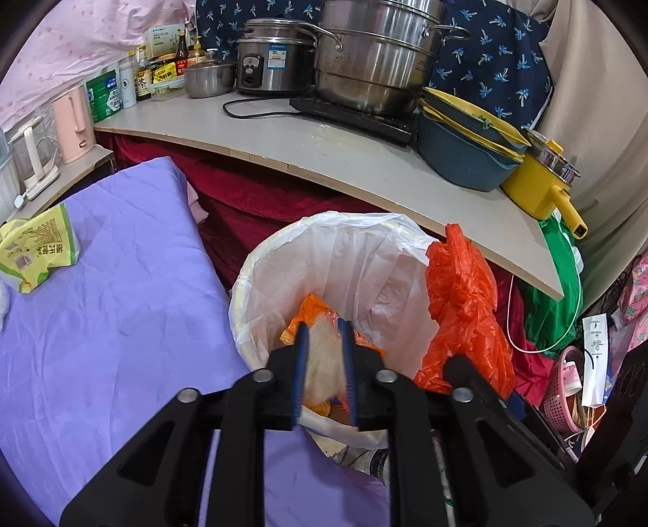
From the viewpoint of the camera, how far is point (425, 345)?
1.006 ft

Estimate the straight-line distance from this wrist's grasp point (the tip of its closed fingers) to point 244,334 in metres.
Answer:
0.09

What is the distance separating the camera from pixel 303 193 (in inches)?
17.86

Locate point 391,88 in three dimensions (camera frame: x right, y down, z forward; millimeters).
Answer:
(133, -351, 399)

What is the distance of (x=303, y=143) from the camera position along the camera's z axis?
0.39m

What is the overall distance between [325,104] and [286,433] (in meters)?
0.56

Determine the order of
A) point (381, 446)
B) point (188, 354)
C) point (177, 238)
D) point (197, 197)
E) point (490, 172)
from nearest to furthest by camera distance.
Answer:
point (381, 446) < point (188, 354) < point (177, 238) < point (490, 172) < point (197, 197)

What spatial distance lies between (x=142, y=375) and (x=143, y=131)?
0.55m

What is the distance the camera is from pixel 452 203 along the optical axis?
0.35 metres

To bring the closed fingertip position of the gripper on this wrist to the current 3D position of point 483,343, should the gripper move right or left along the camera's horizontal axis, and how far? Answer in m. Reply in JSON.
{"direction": "right", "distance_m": 0.092}

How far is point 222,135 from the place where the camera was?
0.39 metres

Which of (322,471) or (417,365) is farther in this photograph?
(417,365)

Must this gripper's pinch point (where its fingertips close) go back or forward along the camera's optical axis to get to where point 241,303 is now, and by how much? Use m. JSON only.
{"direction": "forward", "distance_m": 0.070}

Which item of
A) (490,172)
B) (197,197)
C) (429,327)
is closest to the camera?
(429,327)

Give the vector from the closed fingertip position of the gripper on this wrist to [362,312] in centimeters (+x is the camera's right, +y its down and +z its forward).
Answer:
(6.1, 4.5, 26.7)

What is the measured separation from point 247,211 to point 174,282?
0.942ft

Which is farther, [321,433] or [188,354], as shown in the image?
[188,354]

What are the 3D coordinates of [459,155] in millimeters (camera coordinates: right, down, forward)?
(227, -181, 348)

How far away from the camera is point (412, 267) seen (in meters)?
0.30

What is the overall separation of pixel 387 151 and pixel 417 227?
0.700 feet

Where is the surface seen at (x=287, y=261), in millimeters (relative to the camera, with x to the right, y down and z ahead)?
(-44, -2, 289)

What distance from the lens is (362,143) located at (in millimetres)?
435

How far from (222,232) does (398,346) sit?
499mm

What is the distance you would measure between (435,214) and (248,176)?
0.38m

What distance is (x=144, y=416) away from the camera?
0.14 metres

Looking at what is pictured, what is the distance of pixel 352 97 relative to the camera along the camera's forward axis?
0.43 m
